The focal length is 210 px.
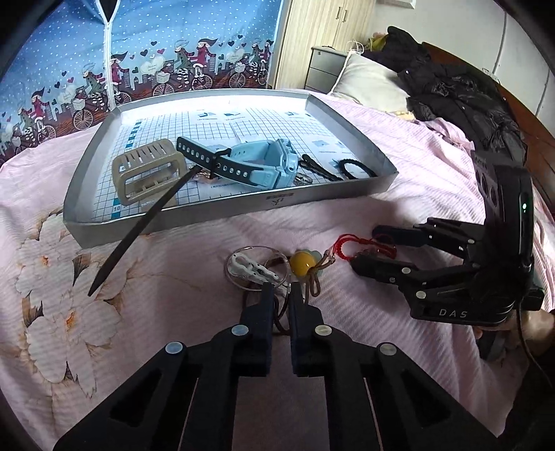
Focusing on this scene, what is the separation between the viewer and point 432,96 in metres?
0.522

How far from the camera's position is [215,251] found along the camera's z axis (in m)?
0.152

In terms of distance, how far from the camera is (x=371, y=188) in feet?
0.707

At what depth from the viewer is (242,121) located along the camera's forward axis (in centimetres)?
27.8

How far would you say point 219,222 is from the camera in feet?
0.551

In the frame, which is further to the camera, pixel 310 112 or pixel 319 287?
pixel 310 112

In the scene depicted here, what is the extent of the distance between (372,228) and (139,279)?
8.02 inches

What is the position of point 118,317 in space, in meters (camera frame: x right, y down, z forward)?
(-0.103, 0.054, 0.101)

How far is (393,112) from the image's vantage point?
1.983 ft

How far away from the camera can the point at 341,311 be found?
137 millimetres

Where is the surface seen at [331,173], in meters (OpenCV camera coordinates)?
(0.062, -0.071, 0.238)

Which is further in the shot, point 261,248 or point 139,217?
point 261,248

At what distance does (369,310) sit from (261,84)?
1.166 metres

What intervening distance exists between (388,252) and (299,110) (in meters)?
0.305

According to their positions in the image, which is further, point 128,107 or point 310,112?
point 310,112

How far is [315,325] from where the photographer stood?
83 mm

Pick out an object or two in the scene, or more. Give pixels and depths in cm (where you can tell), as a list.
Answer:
- pillow [368, 80]: 62.5 cm
- silver tray [278, 205]: 18.1 cm
- hair stick [139, 229]: 10.4 cm
- blue watch [264, 161]
